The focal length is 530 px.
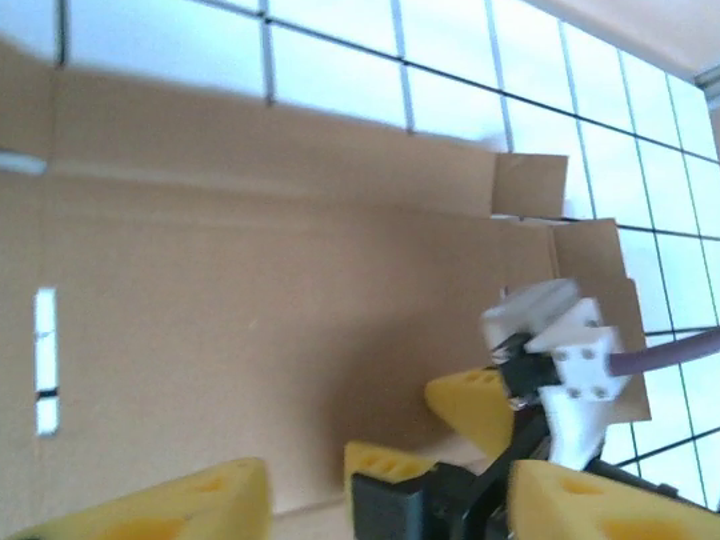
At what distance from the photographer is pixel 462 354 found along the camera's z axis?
336 mm

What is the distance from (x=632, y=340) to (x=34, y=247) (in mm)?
365

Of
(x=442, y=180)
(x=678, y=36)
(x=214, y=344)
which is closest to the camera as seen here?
(x=214, y=344)

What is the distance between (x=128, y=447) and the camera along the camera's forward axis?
0.729 ft

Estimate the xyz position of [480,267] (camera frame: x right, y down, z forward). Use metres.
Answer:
(0.084, -0.002, 0.362)

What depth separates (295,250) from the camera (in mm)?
287

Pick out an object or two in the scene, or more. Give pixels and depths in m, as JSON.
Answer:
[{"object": "cardboard", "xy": [252, 263], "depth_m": 0.271}]

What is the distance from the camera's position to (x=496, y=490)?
19.8cm

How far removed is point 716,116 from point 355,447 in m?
0.722

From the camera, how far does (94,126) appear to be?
24.5 cm

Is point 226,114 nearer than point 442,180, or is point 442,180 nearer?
point 226,114

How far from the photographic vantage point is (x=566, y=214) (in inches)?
16.94

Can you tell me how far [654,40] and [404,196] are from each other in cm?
44.8

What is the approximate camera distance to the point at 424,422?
0.308 meters

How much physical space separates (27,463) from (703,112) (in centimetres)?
75.4

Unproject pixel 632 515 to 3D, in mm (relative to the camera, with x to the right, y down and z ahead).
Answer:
(37, 33, 68)

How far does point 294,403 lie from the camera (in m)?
0.266

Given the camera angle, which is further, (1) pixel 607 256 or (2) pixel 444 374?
(1) pixel 607 256
